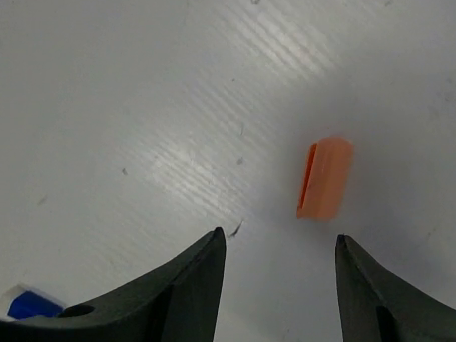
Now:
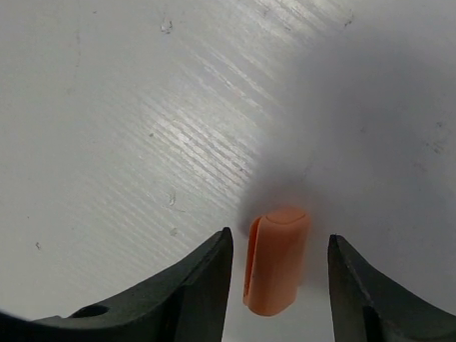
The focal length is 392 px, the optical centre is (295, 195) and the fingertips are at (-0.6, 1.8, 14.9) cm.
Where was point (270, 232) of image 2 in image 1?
[327, 150]
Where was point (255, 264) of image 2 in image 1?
[311, 179]
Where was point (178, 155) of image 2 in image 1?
[253, 93]
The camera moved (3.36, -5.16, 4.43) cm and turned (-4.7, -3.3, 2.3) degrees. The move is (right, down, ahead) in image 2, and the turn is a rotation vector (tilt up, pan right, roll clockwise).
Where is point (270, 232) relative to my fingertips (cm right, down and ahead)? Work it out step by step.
In image 1: (327, 150)
Lens distortion: small
Without the rotation = (327, 150) rotated by (4.7, 3.3, -2.3) degrees = (348, 115)
Shift in y = 115 − 232 = -117 px
Pixels from centre = 115 − 195 = -80 px
Depth = (focal length × move down − pixels from centre × move ahead) ÷ shift = (392 × (-5.16) − (-80) × 4.43) ÷ (-117) = (-2022.72 − (-354.4)) ÷ (-117) = -1668.32 ÷ (-117) = 14.3 cm
Right of the camera = (x − centre x) × depth ÷ focal length = (270 − 295) × 14.3 ÷ 392 = -0.9 cm
Down from the camera = (y − centre y) × depth ÷ focal length = (232 − 195) × 14.3 ÷ 392 = 1.3 cm
Offset = (right, down, depth) − fingertips = (-0.9, 1.3, 14.3) − (-0.6, 1.8, 14.9) = (-0.3, -0.5, -0.6) cm
If I closed now, would that point be between the fingertips? yes
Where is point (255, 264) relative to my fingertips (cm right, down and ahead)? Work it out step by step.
In image 1: (311, 179)
Lens distortion: small
Without the rotation = (311, 179) rotated by (4.7, 3.3, -2.3) degrees = (333, 145)
Shift in y = 145 − 264 = -119 px
Pixels from centre = 145 − 195 = -50 px
Depth = (focal length × move down − pixels from centre × move ahead) ÷ shift = (392 × (-5.16) − (-50) × 4.43) ÷ (-119) = (-2022.72 − (-221.5)) ÷ (-119) = -1801.22 ÷ (-119) = 15.1 cm
Right of the camera = (x − centre x) × depth ÷ focal length = (255 − 295) × 15.1 ÷ 392 = -1.5 cm
Down from the camera = (y − centre y) × depth ÷ focal length = (264 − 195) × 15.1 ÷ 392 = 2.7 cm
Offset = (right, down, depth) − fingertips = (-1.5, 2.7, 15.1) − (-0.6, 1.8, 14.9) = (-0.9, 0.9, 0.2) cm
If I closed now, would that point be between the fingertips? yes
